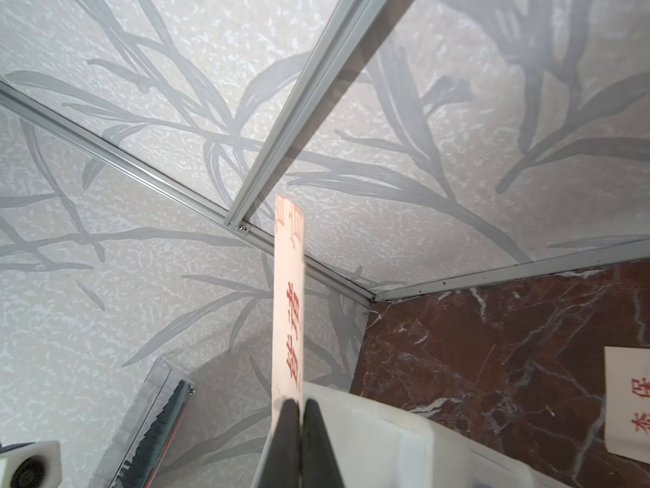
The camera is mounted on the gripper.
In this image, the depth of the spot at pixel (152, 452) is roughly 0.496 m.
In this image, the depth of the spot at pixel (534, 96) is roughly 0.294 m.
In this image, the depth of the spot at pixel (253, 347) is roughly 0.674 m.
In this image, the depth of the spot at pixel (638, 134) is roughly 0.295 m.
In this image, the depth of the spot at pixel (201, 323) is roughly 0.634 m.
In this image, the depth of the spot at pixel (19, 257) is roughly 0.510 m.
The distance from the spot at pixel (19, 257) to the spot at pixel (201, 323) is 0.347 m.
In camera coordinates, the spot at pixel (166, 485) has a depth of 0.549 m.
